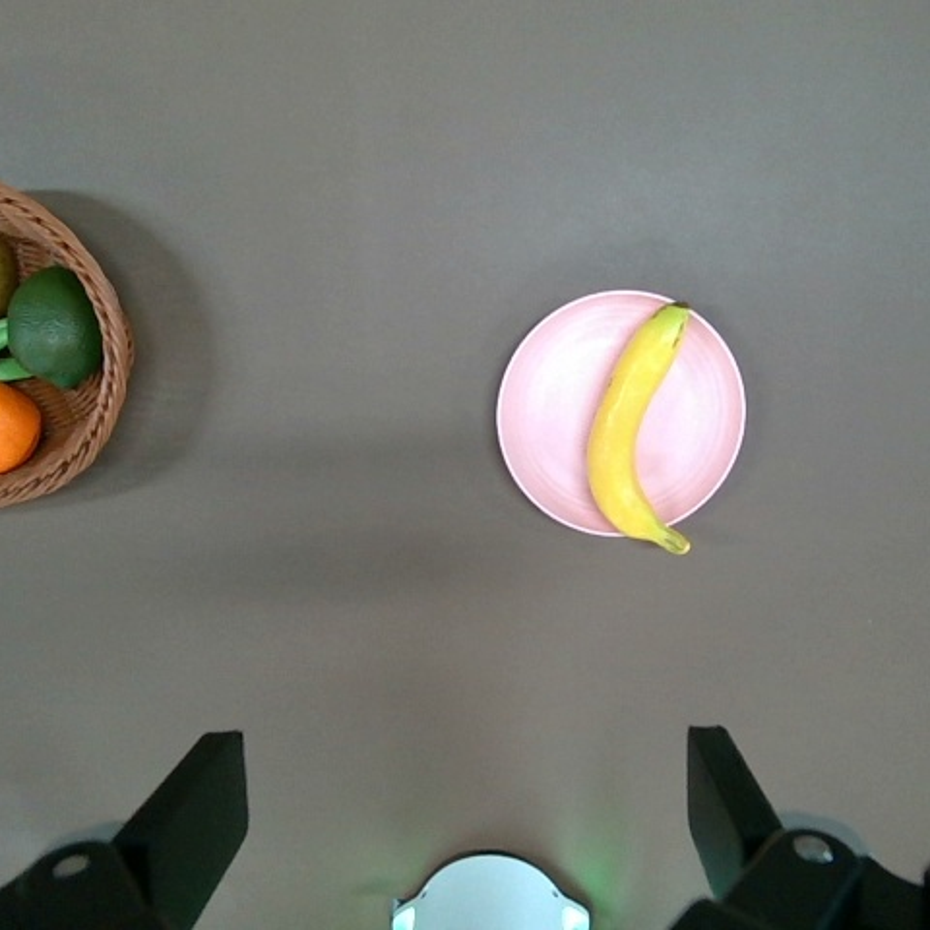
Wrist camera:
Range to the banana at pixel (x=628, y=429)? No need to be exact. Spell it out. fifty-nine centimetres
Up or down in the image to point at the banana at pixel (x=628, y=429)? up
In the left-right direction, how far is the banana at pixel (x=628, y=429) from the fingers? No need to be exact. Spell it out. right ten centimetres
